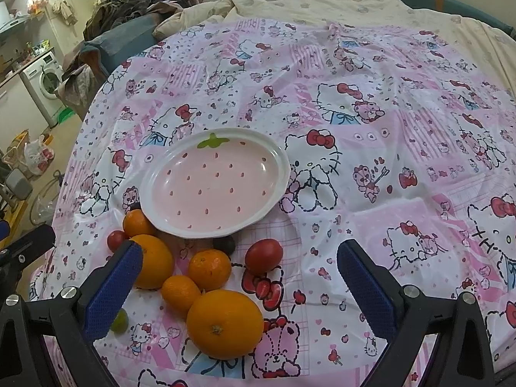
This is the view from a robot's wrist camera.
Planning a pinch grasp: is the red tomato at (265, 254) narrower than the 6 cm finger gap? Yes.
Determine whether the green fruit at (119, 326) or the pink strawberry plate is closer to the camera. The green fruit.
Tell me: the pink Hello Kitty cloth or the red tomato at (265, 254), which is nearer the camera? The red tomato.
